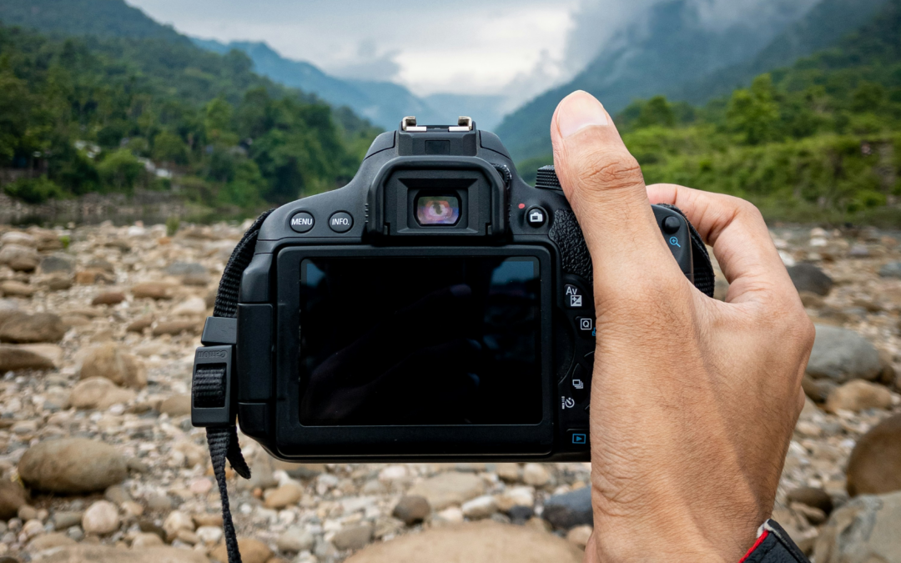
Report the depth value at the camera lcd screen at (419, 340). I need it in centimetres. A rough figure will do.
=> roughly 19 cm
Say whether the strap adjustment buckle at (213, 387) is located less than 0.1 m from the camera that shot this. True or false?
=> false
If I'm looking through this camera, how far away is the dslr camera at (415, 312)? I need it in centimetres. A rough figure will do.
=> roughly 19 cm
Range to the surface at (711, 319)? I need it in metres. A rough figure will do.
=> roughly 0.17 m
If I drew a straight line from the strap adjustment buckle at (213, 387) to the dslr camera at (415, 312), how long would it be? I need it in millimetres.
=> roughly 58 mm
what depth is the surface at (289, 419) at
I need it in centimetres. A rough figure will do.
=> roughly 19 cm
